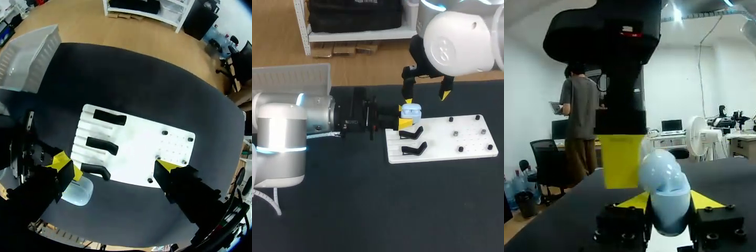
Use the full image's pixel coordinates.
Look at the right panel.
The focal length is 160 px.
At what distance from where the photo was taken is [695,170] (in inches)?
22.00

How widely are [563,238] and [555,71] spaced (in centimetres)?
345.3

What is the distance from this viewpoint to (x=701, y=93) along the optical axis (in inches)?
101.69

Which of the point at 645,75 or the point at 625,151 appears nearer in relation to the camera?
the point at 625,151

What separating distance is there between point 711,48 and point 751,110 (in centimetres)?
142.1

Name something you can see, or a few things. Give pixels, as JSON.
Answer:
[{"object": "case", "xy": [668, 191]}]

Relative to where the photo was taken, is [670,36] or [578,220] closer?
[578,220]

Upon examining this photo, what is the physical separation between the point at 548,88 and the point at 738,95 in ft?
11.53

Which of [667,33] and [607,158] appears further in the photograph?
[667,33]

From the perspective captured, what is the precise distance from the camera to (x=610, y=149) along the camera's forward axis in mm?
122

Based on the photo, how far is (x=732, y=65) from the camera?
2298 millimetres

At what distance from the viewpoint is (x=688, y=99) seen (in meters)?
2.62

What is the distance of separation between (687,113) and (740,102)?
95.8cm

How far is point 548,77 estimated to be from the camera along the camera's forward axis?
2853mm

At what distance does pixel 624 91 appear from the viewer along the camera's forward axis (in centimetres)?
12.2

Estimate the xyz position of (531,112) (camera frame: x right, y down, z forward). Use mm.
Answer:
(-1712, -234, 2409)

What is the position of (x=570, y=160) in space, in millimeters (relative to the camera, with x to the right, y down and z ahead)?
(-558, 300, 1394)

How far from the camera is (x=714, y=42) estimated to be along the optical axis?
2482 mm
